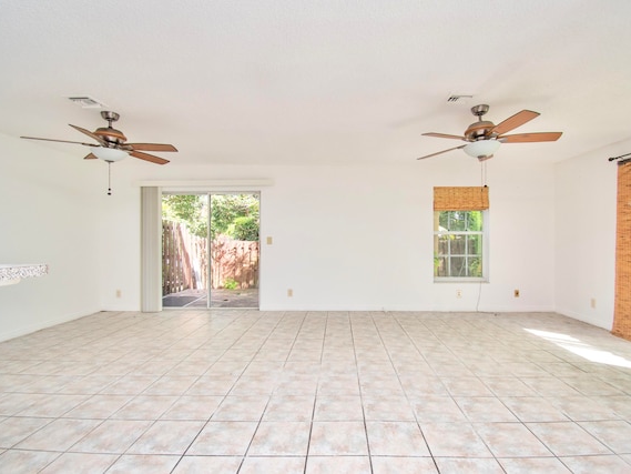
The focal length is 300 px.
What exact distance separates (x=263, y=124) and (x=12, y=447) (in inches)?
114

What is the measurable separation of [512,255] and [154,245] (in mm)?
5708

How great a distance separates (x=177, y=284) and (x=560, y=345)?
5.59m

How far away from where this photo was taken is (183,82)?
227cm

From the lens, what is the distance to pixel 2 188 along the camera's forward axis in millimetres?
3553

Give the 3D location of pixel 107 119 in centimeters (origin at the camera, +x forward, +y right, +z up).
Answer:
(287, -194, 110)

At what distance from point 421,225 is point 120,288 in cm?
494

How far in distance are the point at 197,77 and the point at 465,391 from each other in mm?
3037

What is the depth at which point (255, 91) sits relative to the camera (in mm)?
2372

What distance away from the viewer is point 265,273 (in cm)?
479

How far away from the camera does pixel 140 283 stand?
4.87 m

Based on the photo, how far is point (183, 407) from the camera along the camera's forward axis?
2051mm

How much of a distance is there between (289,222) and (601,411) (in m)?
3.97

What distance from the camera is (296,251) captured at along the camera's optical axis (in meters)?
4.78

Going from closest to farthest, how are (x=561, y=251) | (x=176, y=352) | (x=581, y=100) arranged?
(x=581, y=100) < (x=176, y=352) < (x=561, y=251)

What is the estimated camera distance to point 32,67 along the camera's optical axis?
83.2 inches

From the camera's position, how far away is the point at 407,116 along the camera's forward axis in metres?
2.75

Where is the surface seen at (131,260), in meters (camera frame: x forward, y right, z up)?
(4.89, -2.92, -0.37)

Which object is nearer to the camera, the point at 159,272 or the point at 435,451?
the point at 435,451

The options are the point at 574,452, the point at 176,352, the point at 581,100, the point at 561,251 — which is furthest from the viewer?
the point at 561,251

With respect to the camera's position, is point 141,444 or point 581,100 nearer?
point 141,444

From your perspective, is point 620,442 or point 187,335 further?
point 187,335

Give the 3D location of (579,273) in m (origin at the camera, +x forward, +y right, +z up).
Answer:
(4.02, 3.77, -0.52)
